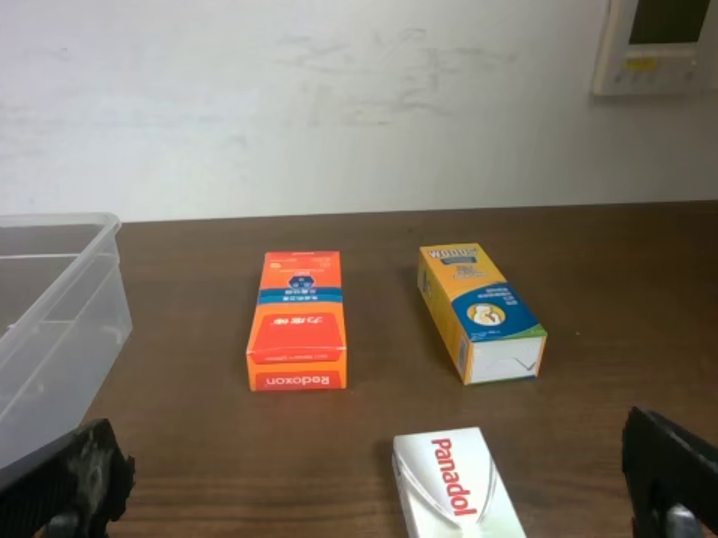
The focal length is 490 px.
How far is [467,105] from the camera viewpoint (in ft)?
1.877

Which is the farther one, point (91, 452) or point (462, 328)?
point (462, 328)

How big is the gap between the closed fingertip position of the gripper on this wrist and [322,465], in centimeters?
21.7

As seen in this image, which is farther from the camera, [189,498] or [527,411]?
[527,411]

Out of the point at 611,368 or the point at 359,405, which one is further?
the point at 611,368

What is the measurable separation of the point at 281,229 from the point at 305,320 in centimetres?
25.0

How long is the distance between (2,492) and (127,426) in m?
0.284

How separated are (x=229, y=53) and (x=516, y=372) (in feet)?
1.435

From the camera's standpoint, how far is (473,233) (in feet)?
1.887

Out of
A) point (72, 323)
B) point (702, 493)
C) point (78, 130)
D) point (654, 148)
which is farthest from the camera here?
point (654, 148)

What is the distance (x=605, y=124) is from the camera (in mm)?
596

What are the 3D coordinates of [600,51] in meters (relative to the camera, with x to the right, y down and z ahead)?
(0.274, -0.247, 0.550)

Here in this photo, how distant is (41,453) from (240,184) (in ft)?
1.797

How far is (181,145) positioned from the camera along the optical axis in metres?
0.569

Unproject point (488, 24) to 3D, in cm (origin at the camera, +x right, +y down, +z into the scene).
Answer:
(14.1, -26.8, 53.0)

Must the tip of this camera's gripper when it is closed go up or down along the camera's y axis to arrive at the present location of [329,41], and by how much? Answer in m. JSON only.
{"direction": "up", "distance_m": 0.283}

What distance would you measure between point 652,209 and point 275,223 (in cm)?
48.9

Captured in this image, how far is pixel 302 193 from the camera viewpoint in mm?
611

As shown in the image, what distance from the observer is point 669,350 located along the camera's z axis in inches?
15.24

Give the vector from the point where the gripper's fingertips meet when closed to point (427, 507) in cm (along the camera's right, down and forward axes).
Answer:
(3.6, 8.6, 14.9)

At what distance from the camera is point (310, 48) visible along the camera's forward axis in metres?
0.529

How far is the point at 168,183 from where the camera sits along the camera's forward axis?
0.591m

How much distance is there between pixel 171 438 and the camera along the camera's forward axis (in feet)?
1.017

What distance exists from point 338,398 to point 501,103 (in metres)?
0.411

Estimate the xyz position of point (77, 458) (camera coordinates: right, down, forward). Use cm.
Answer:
(-4.8, 3.2, 8.1)

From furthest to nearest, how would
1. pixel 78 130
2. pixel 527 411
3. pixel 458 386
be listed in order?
1. pixel 78 130
2. pixel 458 386
3. pixel 527 411

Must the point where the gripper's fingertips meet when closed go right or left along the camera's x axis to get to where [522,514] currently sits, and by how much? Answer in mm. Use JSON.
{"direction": "right", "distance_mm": 91}
